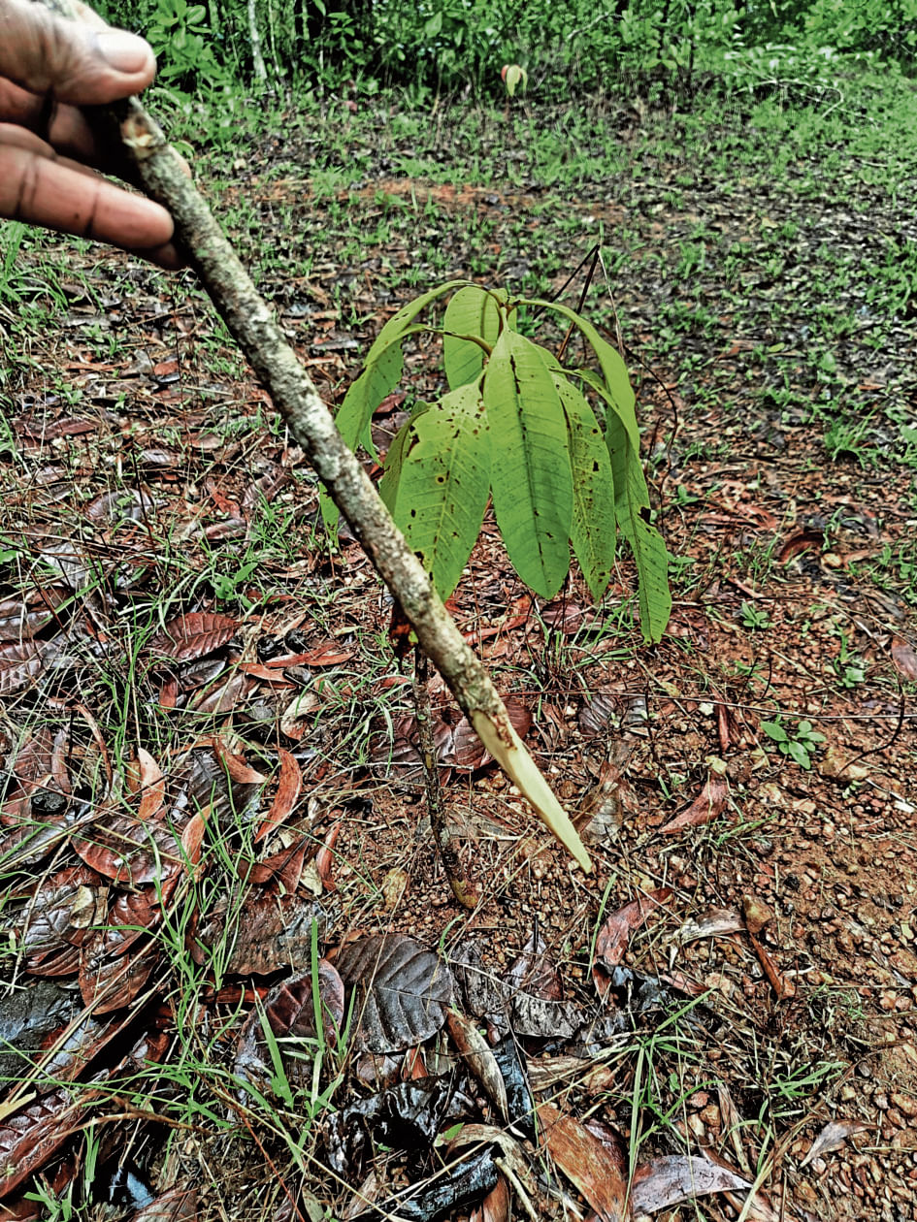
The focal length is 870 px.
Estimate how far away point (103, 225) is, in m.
0.58
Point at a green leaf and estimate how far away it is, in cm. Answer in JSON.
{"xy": [530, 462], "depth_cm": 57.5}
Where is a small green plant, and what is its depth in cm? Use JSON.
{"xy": [513, 450], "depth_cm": 57.2}
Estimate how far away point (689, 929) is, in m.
0.81
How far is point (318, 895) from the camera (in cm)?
82.8
